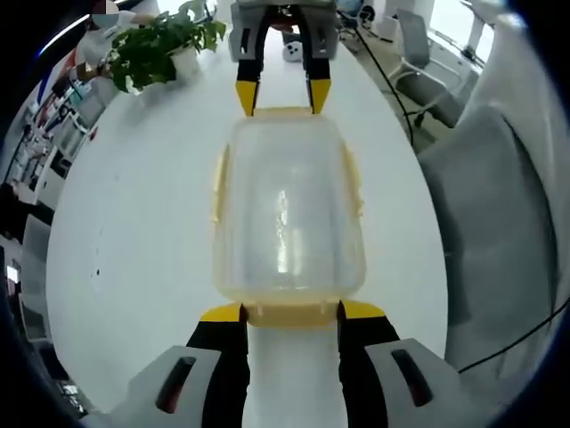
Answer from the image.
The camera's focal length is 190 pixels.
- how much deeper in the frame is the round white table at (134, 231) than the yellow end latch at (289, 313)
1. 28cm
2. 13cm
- 2.
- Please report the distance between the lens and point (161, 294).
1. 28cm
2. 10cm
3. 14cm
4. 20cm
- 4.
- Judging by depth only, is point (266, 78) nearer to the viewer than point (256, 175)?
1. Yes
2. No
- 2.
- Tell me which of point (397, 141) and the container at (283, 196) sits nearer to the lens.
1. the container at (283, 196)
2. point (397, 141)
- 1.
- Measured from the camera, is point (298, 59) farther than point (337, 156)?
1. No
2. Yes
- 2.
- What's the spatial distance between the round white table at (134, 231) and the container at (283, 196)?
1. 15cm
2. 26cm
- 2.
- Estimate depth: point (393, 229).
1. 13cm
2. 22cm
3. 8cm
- 2.
